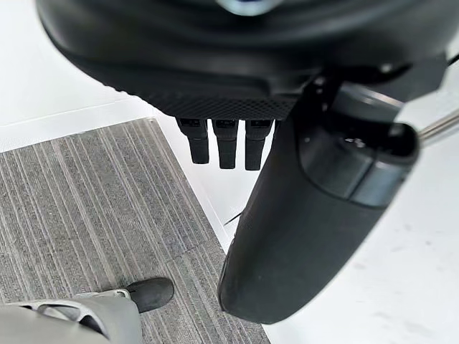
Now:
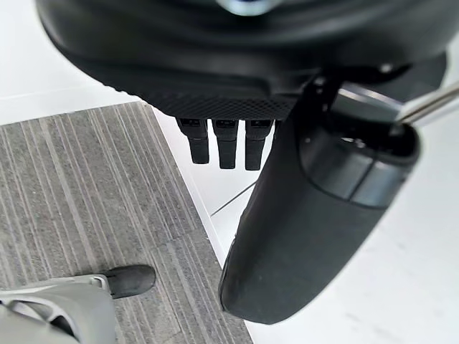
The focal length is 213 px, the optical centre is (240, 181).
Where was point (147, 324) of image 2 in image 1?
[168, 338]
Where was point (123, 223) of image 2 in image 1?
[139, 238]
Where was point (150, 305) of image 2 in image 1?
[170, 319]
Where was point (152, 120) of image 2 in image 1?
[159, 134]
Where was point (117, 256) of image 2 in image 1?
[134, 271]
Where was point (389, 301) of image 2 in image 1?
[420, 297]
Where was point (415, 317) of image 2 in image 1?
[446, 310]
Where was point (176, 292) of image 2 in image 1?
[195, 304]
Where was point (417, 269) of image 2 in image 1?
[446, 265]
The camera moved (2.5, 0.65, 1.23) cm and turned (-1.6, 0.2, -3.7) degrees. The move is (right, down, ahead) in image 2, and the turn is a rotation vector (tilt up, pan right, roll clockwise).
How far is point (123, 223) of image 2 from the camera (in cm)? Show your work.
In image 1: (139, 238)
Lens distortion: small
Corrected for the turn = (139, 238) rotated by (1.6, -0.2, 3.7) degrees = (135, 225)
Disparity in x = 135 − 123 = 12 px
Pixels from centre = 135 − 240 = -105 px
Depth = (focal length × move right − pixels from centre × move ahead) ÷ disparity = (213 × 2.5 − (-105) × 1.23) ÷ 12 = (532.5 − (-129.15)) ÷ 12 = 661.65 ÷ 12 = 55.1 cm
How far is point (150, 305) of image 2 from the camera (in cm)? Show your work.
In image 1: (170, 319)
Lens distortion: small
Corrected for the turn = (170, 319) rotated by (1.6, -0.2, 3.7) degrees = (162, 306)
Disparity in x = 162 − 150 = 12 px
Pixels from centre = 162 − 240 = -78 px
Depth = (focal length × move right − pixels from centre × move ahead) ÷ disparity = (213 × 2.5 − (-78) × 1.23) ÷ 12 = (532.5 − (-95.94)) ÷ 12 = 628.44 ÷ 12 = 52.4 cm
